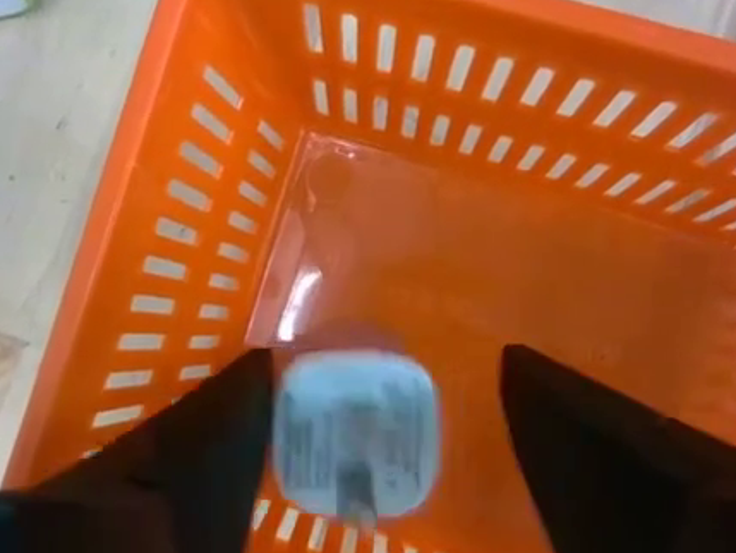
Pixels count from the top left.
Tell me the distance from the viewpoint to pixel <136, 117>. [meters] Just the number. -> 0.088
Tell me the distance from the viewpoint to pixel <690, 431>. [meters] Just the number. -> 0.072
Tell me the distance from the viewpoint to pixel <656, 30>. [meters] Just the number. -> 0.086
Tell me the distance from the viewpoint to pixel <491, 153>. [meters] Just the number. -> 0.128
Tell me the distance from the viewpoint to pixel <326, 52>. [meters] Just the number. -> 0.110
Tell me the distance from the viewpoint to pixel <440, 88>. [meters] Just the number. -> 0.111
